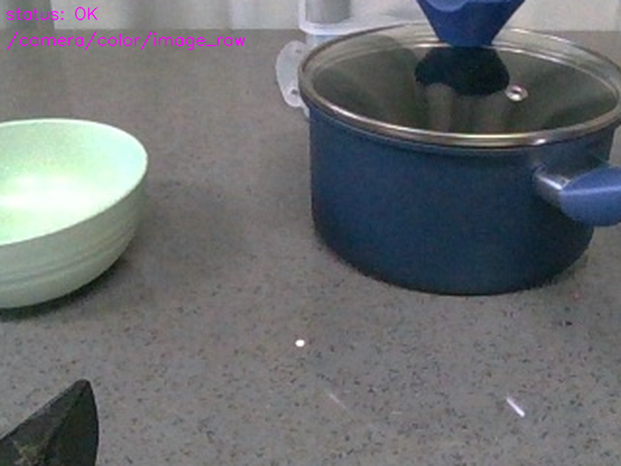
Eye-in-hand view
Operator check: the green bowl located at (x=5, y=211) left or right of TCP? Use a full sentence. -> Relative to my fingers, the green bowl located at (x=5, y=211) is on my left.
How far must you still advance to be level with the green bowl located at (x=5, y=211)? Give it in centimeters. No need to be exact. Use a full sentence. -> Measured along the approach axis, the fingertips are short of the green bowl located at (x=5, y=211) by 30 centimeters.
